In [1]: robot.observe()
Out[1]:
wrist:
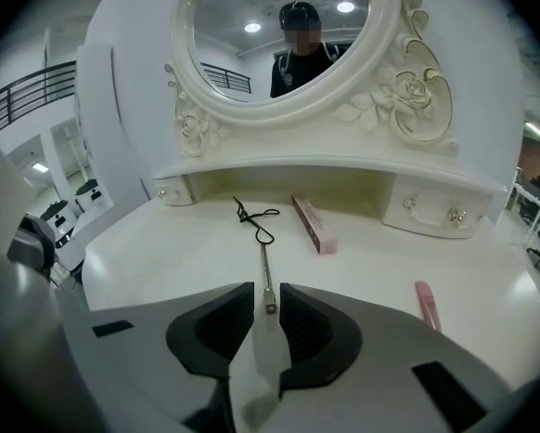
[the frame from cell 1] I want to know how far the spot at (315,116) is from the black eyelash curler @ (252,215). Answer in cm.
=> 20.9
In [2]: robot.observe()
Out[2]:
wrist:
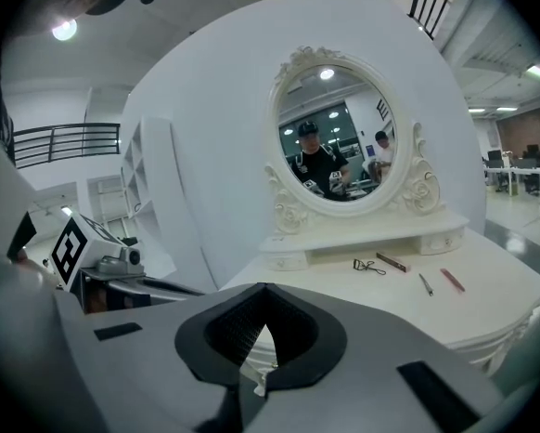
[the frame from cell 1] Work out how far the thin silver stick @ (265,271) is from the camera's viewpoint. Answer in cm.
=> 14.0
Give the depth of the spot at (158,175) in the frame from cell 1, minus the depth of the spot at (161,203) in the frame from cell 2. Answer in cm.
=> -47.3
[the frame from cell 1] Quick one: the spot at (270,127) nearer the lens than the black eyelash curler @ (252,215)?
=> nope
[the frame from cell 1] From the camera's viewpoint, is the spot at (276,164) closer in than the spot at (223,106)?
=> yep
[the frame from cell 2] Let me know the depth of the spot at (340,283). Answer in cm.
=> 35.8
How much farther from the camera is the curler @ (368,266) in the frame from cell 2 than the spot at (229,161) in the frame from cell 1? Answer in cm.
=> 16.4
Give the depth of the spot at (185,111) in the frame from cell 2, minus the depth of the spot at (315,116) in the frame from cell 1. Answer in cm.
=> 56.3
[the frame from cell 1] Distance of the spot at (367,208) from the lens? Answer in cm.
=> 20.2
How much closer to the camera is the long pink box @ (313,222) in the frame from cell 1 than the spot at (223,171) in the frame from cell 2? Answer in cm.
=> 58.1
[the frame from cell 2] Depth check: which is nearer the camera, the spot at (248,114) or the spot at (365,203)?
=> spot at (365,203)
